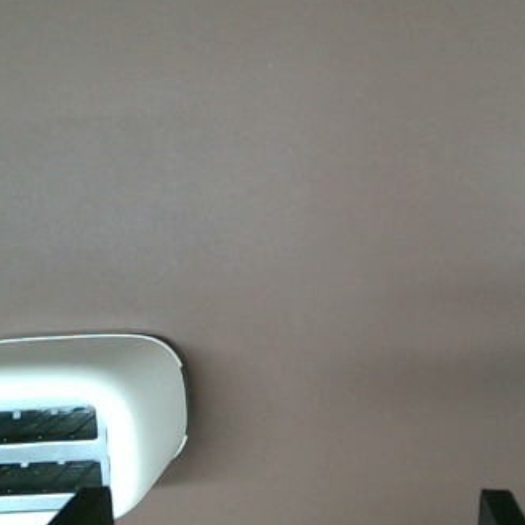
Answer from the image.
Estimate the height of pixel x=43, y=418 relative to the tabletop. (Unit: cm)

Pixel x=43, y=418 is 12.9 cm above the tabletop.

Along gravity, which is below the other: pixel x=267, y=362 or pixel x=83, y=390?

Of pixel x=267, y=362 and pixel x=83, y=390, pixel x=267, y=362 is lower.

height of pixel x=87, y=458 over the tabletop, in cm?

Pixel x=87, y=458 is 15.3 cm above the tabletop.

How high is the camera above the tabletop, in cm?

The lens's height over the tabletop is 61.9 cm.

